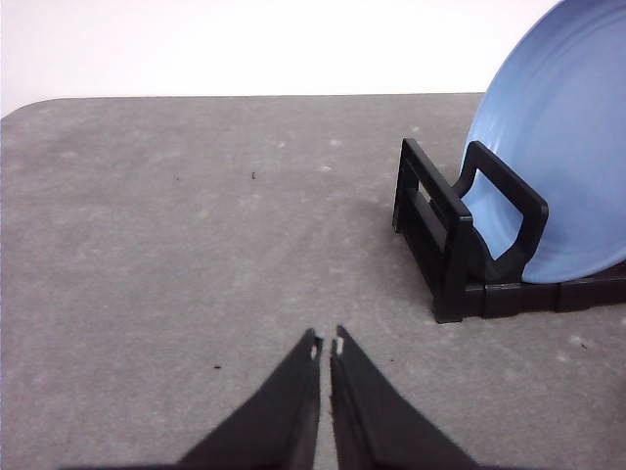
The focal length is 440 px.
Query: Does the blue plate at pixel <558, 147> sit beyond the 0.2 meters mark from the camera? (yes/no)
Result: yes
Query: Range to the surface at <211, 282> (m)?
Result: 0.319 meters
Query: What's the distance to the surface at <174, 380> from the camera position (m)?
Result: 0.249 meters
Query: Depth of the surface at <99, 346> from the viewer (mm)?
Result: 269 millimeters
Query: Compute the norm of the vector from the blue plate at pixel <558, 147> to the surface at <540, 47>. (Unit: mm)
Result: 82 millimeters
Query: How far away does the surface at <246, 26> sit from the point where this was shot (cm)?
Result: 64.1 centimeters
